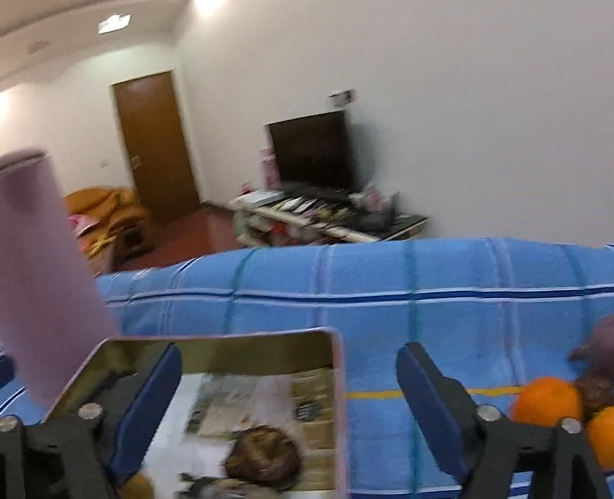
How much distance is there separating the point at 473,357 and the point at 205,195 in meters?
4.42

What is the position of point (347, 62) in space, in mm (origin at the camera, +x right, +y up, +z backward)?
(232, 1007, -1521)

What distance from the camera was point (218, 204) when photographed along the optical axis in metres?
3.94

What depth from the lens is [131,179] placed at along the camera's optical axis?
366.1 centimetres

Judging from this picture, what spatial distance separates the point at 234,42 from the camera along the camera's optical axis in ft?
7.61

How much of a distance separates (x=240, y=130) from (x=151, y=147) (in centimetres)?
173.9

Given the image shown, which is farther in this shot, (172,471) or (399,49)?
(399,49)

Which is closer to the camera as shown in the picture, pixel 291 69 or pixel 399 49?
pixel 399 49

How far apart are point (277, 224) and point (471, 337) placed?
190.1 cm

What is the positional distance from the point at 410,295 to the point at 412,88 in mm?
1361

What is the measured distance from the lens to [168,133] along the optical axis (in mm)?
3827

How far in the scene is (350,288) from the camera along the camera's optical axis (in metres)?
0.27

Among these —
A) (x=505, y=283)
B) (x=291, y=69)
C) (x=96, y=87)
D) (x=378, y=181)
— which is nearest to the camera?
(x=505, y=283)

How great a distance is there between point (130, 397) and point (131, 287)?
324mm

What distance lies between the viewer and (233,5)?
2128 mm

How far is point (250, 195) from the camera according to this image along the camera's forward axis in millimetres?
2371

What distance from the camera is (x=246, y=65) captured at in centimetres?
231.1

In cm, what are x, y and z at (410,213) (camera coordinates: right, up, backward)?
(52.6, 18.5, -157.9)

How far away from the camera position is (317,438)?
180mm

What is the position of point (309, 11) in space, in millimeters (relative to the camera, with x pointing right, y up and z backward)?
(37, 1441, -1559)

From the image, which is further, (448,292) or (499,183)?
(499,183)

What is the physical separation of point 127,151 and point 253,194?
239.9 cm

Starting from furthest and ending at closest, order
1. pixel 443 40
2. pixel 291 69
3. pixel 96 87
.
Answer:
pixel 96 87, pixel 291 69, pixel 443 40
